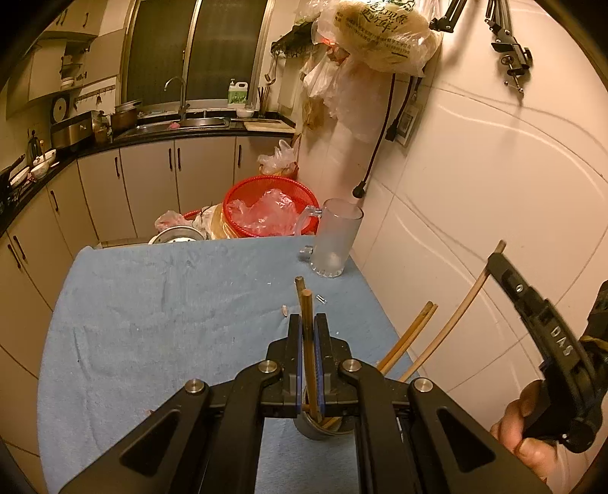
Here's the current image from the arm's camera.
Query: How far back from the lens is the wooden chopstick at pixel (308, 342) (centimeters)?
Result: 11.2 centimeters from the camera.
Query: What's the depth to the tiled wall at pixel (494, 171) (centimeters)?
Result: About 27.5 centimeters from the camera.
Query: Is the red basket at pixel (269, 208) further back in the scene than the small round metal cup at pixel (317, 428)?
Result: Yes.
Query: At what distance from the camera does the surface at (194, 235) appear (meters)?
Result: 0.787 meters, roughly.
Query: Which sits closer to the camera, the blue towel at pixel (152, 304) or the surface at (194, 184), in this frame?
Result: The blue towel at pixel (152, 304), it seems.
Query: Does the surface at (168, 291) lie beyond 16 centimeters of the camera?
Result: Yes.
